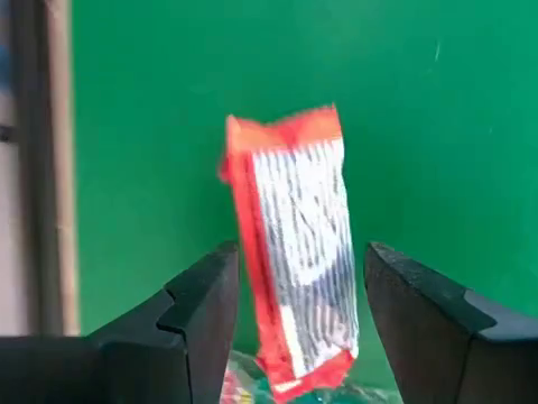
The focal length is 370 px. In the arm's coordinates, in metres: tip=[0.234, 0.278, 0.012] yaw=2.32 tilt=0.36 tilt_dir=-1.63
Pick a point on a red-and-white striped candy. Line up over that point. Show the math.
Red-and-white striped candy: at (295, 264)
Where the gripper would land: (311, 262)
Offset right in the image: about -0.004 m
Offset up in the image: about 0.000 m
Image right, in the arm's axes = (cos(yaw), sin(yaw)) = (cos(2.32), sin(2.32)) = (-0.681, 0.732)
Image up, in the arm's axes = (-sin(yaw), cos(yaw)) = (-0.732, -0.681)
Move = offset right * image right + offset up * image up = -0.004 * (-0.681, 0.732) + 0.000 * (-0.732, -0.681) = (0.003, -0.003) m
Goal = tip + move = (0.234, 0.278) + (0.003, -0.003) = (0.237, 0.275) m
Length of the move = sqrt(0.003^2 + (-0.003)^2) = 0.004 m
Lined up to begin with (within 0.02 m)? 0.004 < 0.02, so yes
